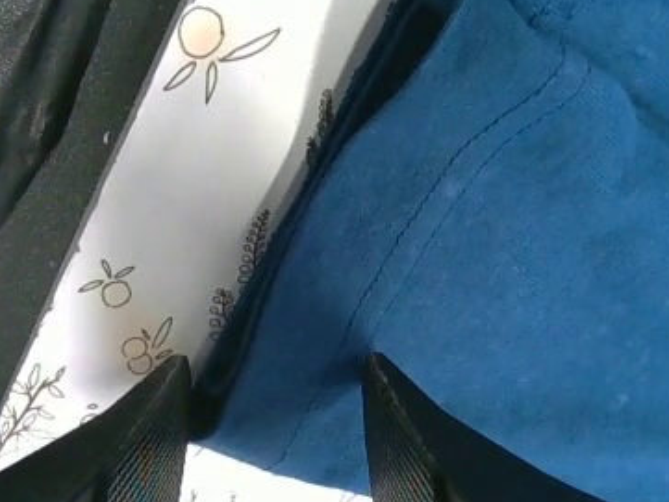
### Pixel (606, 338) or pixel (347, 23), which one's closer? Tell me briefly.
Between pixel (606, 338) and pixel (347, 23), the nearer to the camera turns out to be pixel (347, 23).

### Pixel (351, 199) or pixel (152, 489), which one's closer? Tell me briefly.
Between pixel (351, 199) and pixel (152, 489), the nearer to the camera turns out to be pixel (152, 489).

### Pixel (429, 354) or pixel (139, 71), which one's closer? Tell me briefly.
Between pixel (429, 354) and pixel (139, 71), the nearer to the camera turns out to be pixel (139, 71).

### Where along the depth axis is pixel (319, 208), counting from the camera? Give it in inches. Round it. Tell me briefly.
Measured from the camera, pixel (319, 208) is 5 in away.

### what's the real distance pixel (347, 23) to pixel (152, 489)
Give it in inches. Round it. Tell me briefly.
The vector from pixel (347, 23) to pixel (152, 489) has a length of 3 in.

